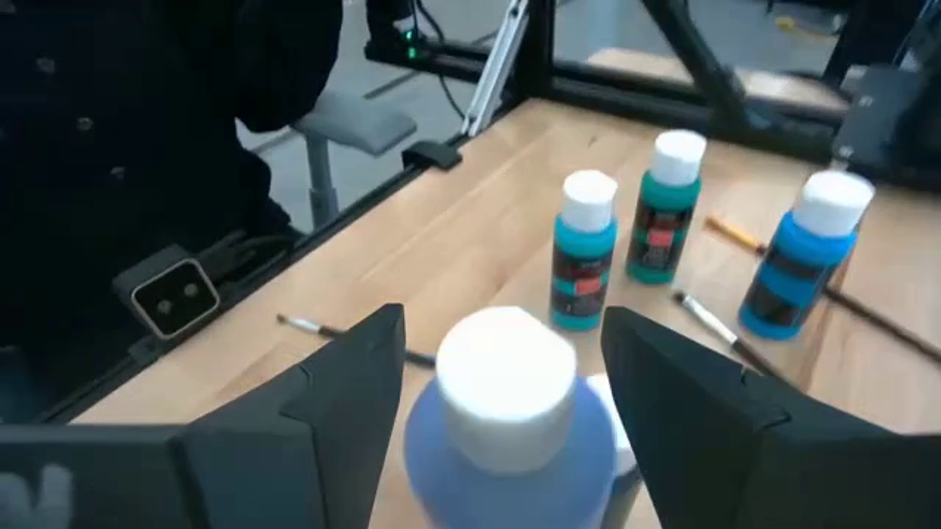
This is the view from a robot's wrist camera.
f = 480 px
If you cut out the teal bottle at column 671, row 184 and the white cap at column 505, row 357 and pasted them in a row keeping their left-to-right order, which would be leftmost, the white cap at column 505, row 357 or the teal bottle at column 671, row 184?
The white cap
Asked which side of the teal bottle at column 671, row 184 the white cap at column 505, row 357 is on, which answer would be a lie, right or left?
Right
